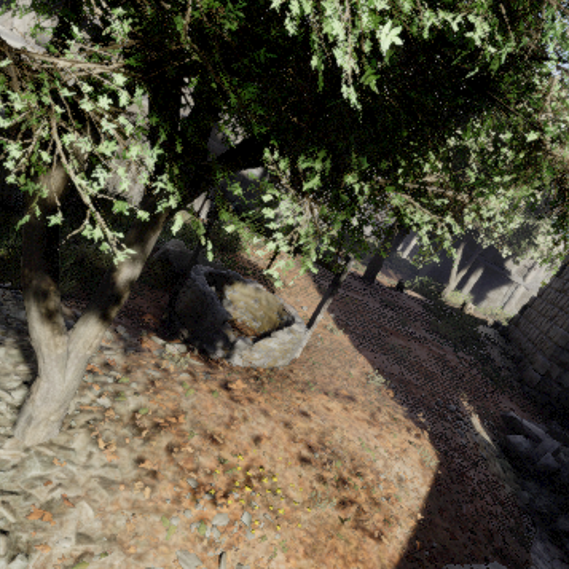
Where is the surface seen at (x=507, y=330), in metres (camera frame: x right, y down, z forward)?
(8.02, 1.71, 17.50)

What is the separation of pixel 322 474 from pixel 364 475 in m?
0.76

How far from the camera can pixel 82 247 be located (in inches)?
361

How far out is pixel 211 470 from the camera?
484 centimetres

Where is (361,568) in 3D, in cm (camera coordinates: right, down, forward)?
(74, 275, 462)

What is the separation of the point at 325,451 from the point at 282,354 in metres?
1.99

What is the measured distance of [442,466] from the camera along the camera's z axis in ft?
22.0

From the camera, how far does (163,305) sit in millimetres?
8356

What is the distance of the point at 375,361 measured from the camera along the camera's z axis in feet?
31.1

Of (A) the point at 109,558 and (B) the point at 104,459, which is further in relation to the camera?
(B) the point at 104,459

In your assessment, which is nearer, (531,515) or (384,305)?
(531,515)

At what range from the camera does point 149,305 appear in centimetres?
818

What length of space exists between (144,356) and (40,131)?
179 inches

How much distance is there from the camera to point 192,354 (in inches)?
263

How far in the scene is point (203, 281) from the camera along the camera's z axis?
731cm

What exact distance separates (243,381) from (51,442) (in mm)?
2519

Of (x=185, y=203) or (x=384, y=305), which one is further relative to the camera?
(x=384, y=305)

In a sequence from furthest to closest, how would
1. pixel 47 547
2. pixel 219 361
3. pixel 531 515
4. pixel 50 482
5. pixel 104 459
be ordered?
1. pixel 531 515
2. pixel 219 361
3. pixel 104 459
4. pixel 50 482
5. pixel 47 547

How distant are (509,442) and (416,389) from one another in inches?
83.2

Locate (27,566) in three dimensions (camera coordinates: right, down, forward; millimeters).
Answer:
(-1767, 1973, 3541)

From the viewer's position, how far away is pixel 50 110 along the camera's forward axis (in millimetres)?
2057

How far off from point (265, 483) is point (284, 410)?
3.92 ft

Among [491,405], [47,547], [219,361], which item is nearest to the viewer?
[47,547]
